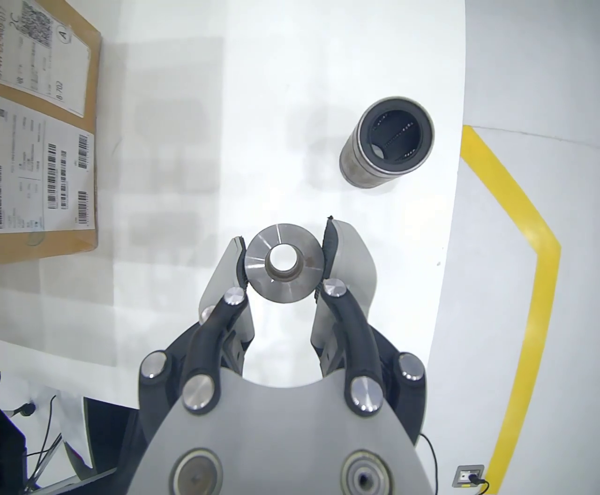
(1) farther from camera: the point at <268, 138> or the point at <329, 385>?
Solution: The point at <268, 138>.
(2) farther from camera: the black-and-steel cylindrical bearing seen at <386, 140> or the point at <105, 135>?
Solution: The point at <105, 135>.
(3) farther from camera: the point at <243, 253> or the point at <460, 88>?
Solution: The point at <460, 88>.
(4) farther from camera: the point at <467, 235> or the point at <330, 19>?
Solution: The point at <467, 235>.
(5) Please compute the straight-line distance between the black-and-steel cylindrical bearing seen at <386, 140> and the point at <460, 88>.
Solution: 0.099 m.
